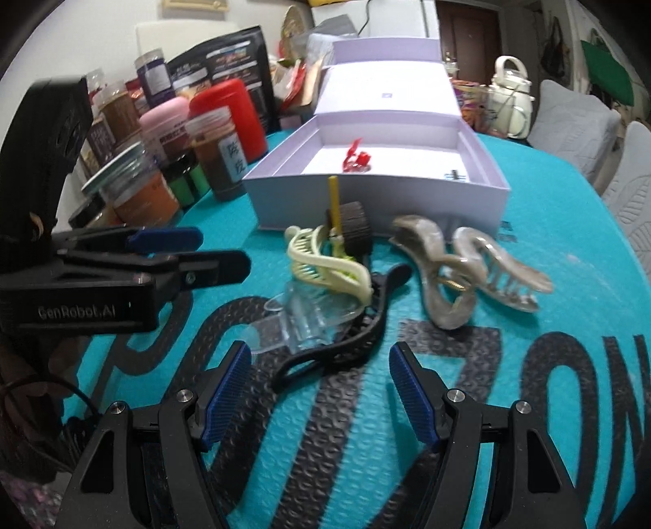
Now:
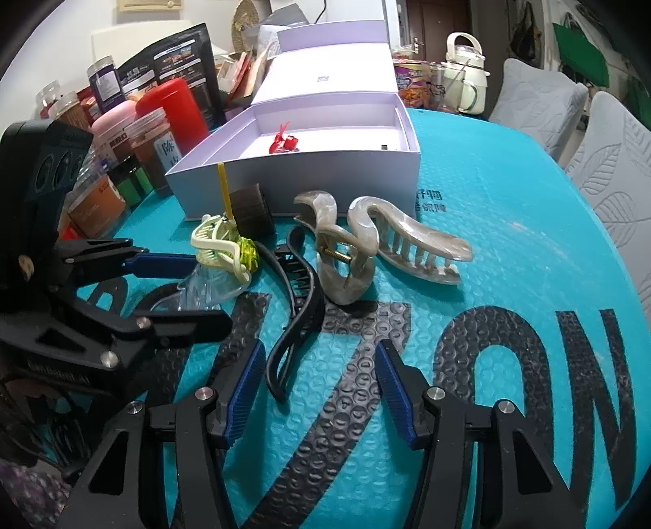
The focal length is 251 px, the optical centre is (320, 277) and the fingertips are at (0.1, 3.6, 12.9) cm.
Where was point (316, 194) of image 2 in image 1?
[416, 219]
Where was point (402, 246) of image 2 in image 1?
[494, 276]
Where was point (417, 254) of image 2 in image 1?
[507, 284]
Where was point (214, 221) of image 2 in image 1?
[306, 235]
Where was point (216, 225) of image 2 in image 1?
[311, 239]
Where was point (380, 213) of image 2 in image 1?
[479, 244]
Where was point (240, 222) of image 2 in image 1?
[347, 240]
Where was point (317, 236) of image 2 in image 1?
[430, 263]
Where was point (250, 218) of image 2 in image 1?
[356, 237]
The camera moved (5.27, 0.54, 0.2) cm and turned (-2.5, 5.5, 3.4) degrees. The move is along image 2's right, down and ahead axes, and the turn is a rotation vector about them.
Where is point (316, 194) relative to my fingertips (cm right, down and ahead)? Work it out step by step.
Match in image 1: (416, 219)
Lens distortion: too large to triangulate
Depth ≈ 16.8 cm
Right of the camera ≈ -0.3 cm
Down from the camera ≈ -5.8 cm
From the fingertips = (right, down, depth) − fingertips = (-0.3, -5.8, 16.8) − (0.1, 3.6, 12.9) = (-0.4, -9.4, 3.9) cm
Between the fingers? no
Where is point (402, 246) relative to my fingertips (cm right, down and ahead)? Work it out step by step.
Match in image 1: (494, 276)
Lens distortion: too large to triangulate
Depth ≈ 14.8 cm
Right of the camera ≈ 5.0 cm
Down from the camera ≈ -1.9 cm
From the fingertips = (right, down, depth) − fingertips = (5.0, -1.9, 14.8) − (0.1, 3.6, 12.9) = (4.9, -5.5, 1.9) cm
Between the fingers? no
